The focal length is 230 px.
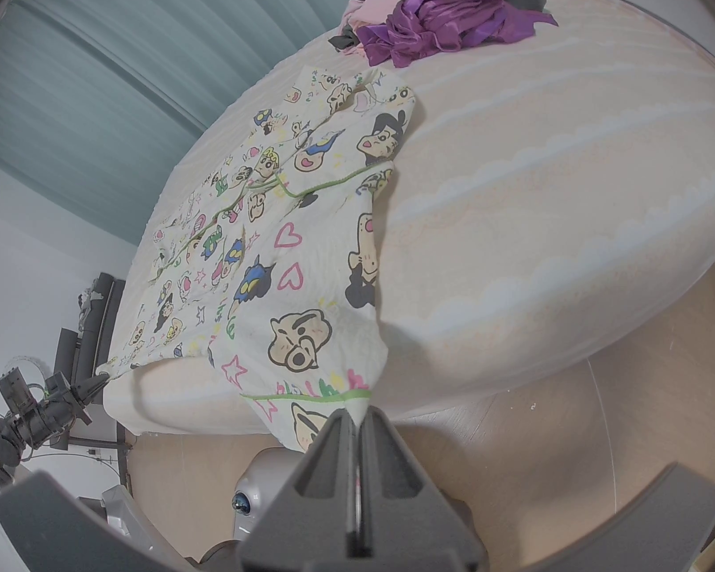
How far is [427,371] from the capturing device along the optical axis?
0.13 m

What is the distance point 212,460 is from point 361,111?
124.9 centimetres

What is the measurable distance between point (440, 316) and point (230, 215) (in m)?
0.29

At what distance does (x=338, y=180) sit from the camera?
176mm

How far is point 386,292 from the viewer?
0.13 metres

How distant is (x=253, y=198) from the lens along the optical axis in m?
0.25

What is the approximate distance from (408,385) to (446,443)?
0.43 m

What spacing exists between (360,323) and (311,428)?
6.2cm

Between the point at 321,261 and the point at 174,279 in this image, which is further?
the point at 174,279

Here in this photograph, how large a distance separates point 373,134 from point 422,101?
8.3 centimetres

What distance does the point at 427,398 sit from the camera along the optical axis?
0.479ft

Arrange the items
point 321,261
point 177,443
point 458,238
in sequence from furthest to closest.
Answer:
point 177,443
point 321,261
point 458,238

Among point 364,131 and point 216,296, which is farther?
point 216,296

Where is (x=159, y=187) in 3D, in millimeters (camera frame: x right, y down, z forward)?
(-1591, -807, 1394)

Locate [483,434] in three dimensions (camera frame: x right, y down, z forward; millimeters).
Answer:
(267, 308, 391)

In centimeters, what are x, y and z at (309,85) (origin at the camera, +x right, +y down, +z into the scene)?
(-7.7, -32.9, 29.9)

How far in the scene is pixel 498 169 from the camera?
128 millimetres

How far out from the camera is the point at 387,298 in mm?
133

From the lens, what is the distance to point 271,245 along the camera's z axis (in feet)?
0.58

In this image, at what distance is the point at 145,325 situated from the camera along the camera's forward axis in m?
0.33

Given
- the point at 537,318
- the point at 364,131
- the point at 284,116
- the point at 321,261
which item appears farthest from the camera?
the point at 284,116

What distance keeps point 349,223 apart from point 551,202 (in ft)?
0.41
